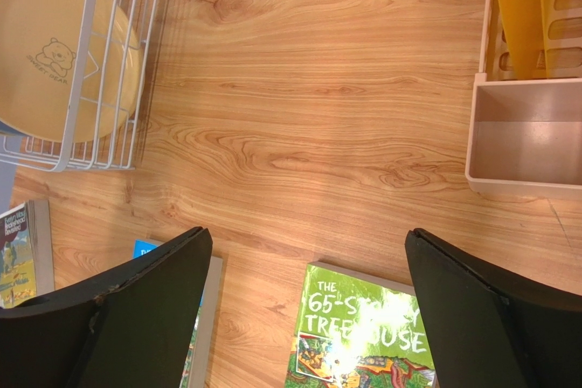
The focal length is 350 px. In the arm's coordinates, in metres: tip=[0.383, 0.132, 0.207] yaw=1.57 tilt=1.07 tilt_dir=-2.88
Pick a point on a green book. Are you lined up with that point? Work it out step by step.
Green book: pixel (359, 331)
Where the gripper would land if lowered straight down: (398, 234)
Offset right in the picture ≈ -0.032 m
Offset up in the picture ≈ -0.083 m
Picture right, in the arm's axes = (cos(yaw), sin(yaw)) = (cos(1.57), sin(1.57)) = (0.001, 1.000)
Picture up, in the arm's axes = (-sin(yaw), cos(yaw)) = (-1.000, 0.001)
Move = offset right × picture right + offset up × picture up = -0.032 × (0.001, 1.000) + (-0.083) × (-1.000, 0.001) = (0.083, -0.032) m
New position = tip + move = (0.383, 0.132) + (0.083, -0.032) = (0.466, 0.100) m
Distance to move = √(0.083² + (-0.032)²) = 0.089 m
Lined up (within 0.02 m)? 0.089 ≥ 0.02, so no
